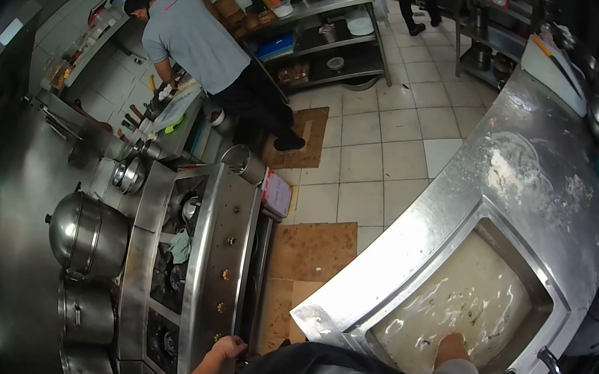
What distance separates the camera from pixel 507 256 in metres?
0.402

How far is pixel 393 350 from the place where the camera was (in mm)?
463

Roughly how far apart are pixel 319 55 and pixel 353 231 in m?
1.510

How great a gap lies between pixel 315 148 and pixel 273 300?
1166 mm

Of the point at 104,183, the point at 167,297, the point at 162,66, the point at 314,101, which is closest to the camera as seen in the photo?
the point at 167,297

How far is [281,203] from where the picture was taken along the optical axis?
1555 mm

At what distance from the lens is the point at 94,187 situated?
102.4cm

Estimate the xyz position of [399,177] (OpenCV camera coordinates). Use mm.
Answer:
(644, -68, 1386)

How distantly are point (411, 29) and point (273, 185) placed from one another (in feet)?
7.112

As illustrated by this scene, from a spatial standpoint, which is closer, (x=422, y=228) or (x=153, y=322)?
(x=422, y=228)

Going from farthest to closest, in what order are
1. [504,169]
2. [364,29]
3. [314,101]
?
1. [314,101]
2. [364,29]
3. [504,169]

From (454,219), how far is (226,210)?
920 millimetres

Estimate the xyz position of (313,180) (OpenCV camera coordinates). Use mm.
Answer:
(97, -47, 1654)

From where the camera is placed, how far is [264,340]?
4.266ft

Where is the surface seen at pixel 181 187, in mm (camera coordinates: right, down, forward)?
(-630, -6, 1118)

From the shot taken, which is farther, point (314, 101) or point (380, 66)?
point (314, 101)

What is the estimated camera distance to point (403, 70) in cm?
174.2

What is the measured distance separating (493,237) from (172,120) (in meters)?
1.478

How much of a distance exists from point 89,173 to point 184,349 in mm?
1195

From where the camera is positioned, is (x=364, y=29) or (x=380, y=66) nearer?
(x=364, y=29)

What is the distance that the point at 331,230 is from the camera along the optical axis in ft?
4.697

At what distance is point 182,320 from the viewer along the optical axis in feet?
2.513

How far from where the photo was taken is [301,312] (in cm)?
49.6
